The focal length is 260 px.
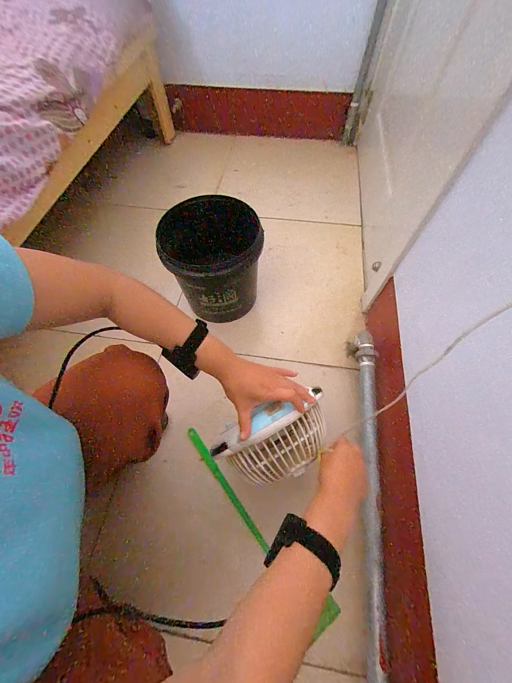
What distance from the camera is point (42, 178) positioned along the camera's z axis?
651 millimetres

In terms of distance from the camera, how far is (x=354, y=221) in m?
1.059

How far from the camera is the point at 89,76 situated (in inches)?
34.21

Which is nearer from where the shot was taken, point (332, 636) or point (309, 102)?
point (332, 636)

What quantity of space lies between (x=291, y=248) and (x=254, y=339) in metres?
0.435

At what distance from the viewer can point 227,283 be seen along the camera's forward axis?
0.696 meters

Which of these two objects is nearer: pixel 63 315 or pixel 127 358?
pixel 63 315

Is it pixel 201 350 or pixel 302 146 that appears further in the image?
pixel 302 146

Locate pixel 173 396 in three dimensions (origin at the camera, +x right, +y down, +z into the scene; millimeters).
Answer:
(-228, 152, 725)

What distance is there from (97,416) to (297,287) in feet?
2.352

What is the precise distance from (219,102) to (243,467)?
164.3 centimetres

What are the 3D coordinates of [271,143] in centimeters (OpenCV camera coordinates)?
(8.1, -101.2, 134.3)

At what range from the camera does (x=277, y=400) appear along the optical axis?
420mm

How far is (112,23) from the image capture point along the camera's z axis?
0.775m

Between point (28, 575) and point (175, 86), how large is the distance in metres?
1.790

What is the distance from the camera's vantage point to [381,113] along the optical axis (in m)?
1.096

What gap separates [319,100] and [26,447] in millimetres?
1637

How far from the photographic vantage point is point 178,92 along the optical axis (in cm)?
127.4

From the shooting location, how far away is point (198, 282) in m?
0.689

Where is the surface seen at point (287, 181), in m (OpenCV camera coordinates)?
(0.167, -0.837, 1.378)

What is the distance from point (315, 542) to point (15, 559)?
28.6 cm

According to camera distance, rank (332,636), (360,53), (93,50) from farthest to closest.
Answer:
(360,53)
(93,50)
(332,636)

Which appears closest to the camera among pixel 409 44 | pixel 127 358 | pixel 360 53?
pixel 127 358
